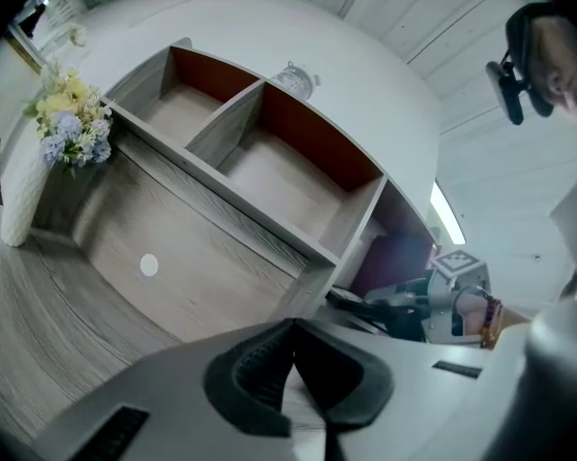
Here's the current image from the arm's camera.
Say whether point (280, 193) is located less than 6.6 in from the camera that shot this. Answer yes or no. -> no
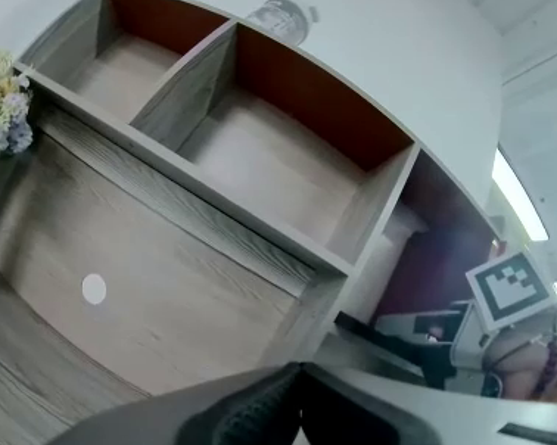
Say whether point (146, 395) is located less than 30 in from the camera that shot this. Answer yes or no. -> yes
